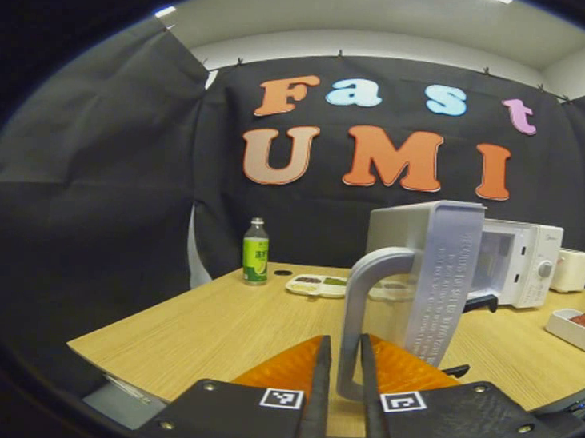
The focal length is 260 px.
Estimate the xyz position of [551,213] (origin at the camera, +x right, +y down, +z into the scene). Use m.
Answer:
(1.117, -0.062, 0.691)

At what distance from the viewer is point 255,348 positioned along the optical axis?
32.9 centimetres

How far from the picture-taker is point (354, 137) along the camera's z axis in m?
0.937

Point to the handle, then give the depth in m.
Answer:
(352, 309), 0.134 m

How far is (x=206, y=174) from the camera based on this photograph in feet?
3.702

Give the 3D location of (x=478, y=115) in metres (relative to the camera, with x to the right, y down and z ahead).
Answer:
(0.763, -0.538, 0.803)

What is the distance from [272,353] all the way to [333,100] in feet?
3.457

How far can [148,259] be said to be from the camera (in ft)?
2.972

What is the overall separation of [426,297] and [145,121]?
3.561 ft

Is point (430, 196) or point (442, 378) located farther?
point (430, 196)

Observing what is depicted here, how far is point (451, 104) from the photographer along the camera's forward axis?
33.15 inches

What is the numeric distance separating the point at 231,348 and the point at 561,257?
84.5cm

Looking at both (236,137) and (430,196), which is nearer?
(430,196)

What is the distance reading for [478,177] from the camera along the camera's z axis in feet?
2.643

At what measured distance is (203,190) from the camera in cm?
113.4

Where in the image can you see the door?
(438,280)

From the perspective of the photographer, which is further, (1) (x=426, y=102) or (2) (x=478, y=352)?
(1) (x=426, y=102)

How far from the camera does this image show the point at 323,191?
975 millimetres

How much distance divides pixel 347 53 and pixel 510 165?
100.1 cm
